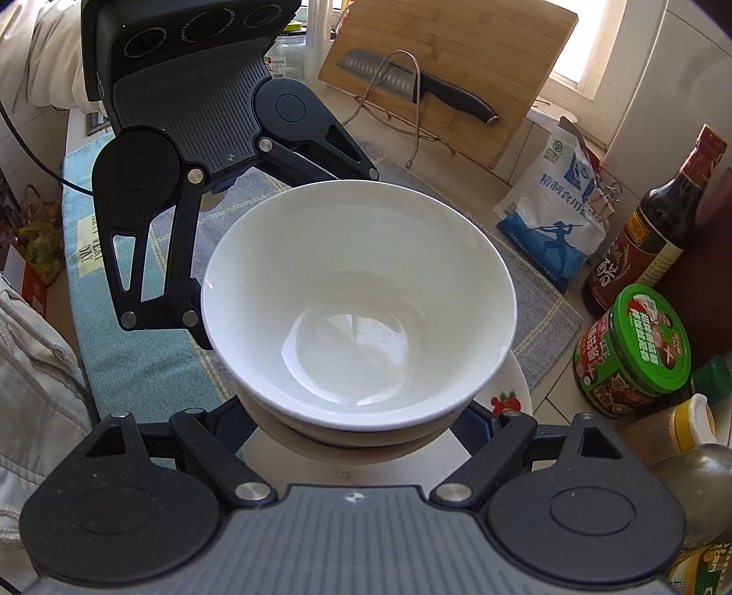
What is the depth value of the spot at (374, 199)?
5.4 in
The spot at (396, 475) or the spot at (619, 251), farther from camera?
the spot at (619, 251)
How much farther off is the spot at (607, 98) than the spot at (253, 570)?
11.0 in
